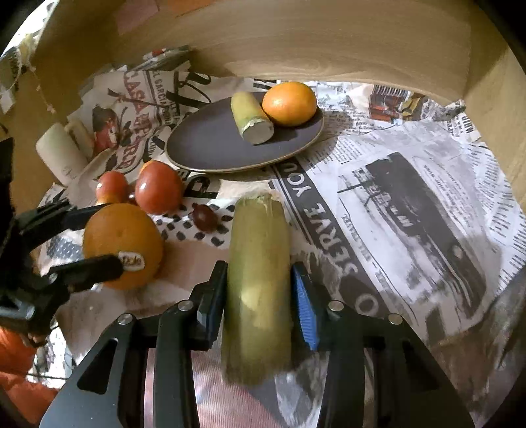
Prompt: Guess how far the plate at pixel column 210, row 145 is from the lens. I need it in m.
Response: 0.228 metres.

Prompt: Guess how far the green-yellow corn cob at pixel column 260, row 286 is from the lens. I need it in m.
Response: 0.092 metres.

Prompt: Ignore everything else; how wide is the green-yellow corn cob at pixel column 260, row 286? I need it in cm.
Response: 3.2 centimetres.

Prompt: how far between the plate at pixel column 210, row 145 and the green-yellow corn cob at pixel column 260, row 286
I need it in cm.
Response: 19.0 centimetres.

